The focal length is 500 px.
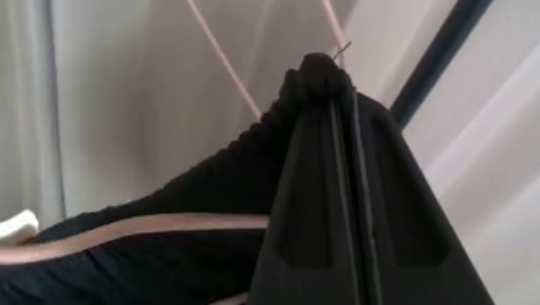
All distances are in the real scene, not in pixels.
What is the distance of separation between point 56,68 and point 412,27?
543 millimetres

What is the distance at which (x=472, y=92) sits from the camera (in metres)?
0.662

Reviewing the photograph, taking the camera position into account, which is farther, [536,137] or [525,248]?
[525,248]

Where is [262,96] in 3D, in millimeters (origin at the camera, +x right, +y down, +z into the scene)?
(-10, -84, 752)

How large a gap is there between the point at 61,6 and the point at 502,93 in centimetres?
61.2

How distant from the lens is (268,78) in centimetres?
72.0

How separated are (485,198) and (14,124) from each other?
84.4 centimetres

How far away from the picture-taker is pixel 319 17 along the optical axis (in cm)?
62.2

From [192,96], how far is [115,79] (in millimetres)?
123

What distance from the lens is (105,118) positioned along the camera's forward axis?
870mm

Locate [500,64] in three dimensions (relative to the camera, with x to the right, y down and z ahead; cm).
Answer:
(29.6, -11.3, 61.6)

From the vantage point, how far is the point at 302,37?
0.651m

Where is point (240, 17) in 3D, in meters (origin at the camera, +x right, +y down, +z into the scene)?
(-0.037, -0.175, 0.648)

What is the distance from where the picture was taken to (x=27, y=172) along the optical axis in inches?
41.63

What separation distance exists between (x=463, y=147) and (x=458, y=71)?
154 mm

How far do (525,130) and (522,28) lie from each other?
181 mm

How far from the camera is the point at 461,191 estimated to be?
2.723 ft

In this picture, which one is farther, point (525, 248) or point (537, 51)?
point (525, 248)

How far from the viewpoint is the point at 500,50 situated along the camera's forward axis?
23.62 inches

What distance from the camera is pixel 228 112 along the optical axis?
79.8 cm
